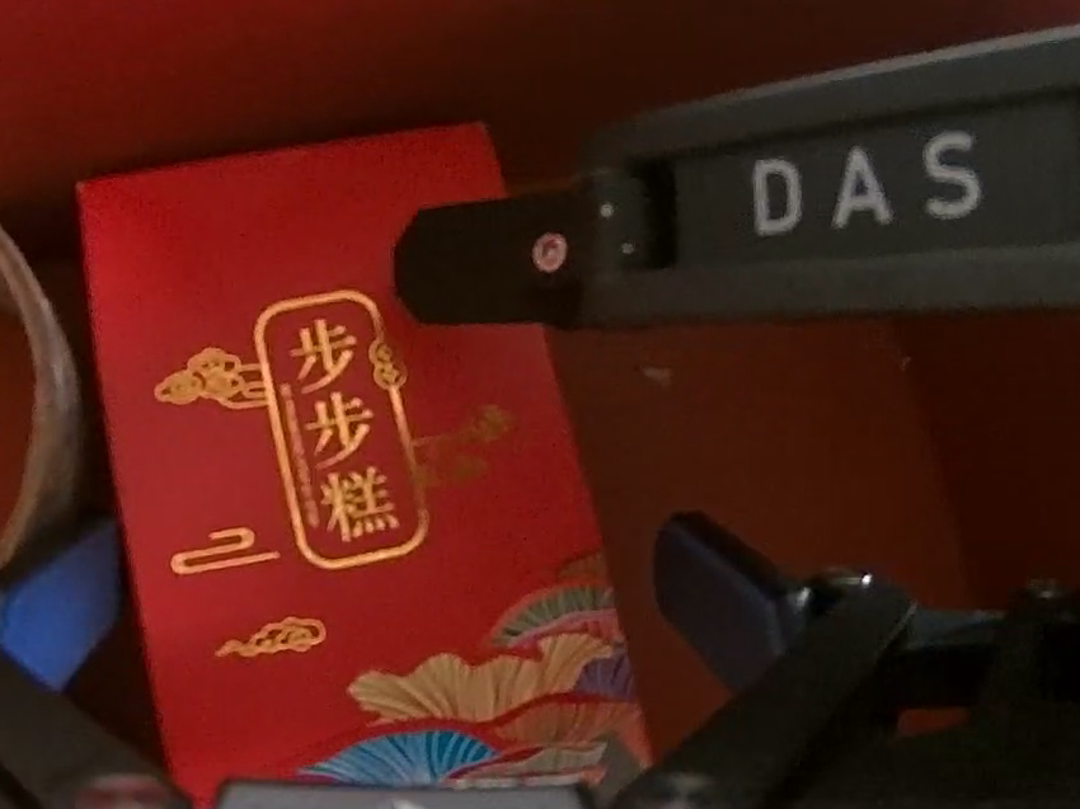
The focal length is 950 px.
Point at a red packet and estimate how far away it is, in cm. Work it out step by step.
Pixel: (352, 501)
Edges: (123, 526), (572, 441)
Size in the image = √((572 - 123)² + (526 - 441)²) = 457 px
Real size ≈ 7.2 cm
Depth = focal length · real size / size in the image = 950 · 7.2 / 457 = 15.0 cm
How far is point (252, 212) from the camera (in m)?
0.152
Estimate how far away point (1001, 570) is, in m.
0.197
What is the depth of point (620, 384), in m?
0.209
